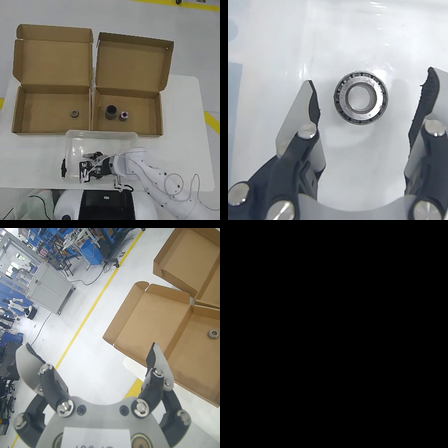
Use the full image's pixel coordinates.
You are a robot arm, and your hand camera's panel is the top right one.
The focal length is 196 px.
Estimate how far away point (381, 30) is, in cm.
15.5
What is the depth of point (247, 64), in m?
0.143
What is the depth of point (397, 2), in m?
0.155
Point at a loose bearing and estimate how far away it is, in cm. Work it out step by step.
Position in the image: (362, 97)
Edges: (334, 98), (387, 98)
Size in pixels = 387 - 334 = 53 px
Physical size ≈ 3.9 cm
Depth = focal length · physical size / size in pixels = 196 · 3.9 / 53 = 14.4 cm
